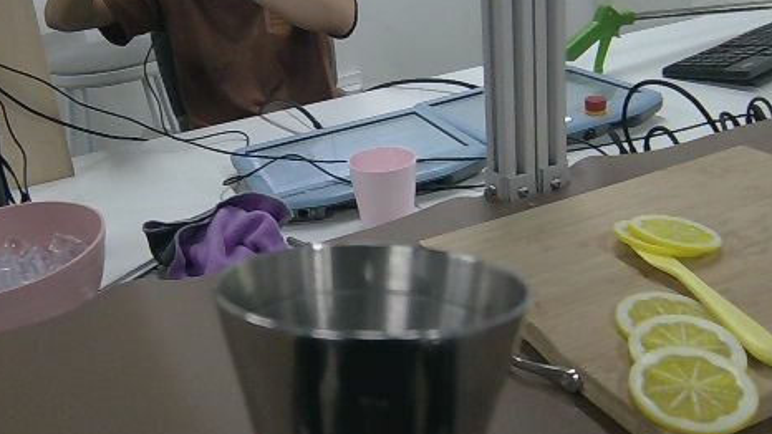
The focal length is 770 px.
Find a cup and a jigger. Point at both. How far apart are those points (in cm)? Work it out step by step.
Cup: pixel (383, 169), depth ≈ 86.1 cm
Jigger: pixel (371, 348), depth ≈ 13.5 cm
Gap in the image plane ≈ 8.4 cm
Depth gap = 86.1 - 13.5 = 72.6 cm
Straight-line distance = √(gap in the image plane² + depth gap²) = √(8.4² + 72.6²) = 73.1 cm
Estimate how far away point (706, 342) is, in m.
0.415
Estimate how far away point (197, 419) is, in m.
0.442
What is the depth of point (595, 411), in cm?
41.0
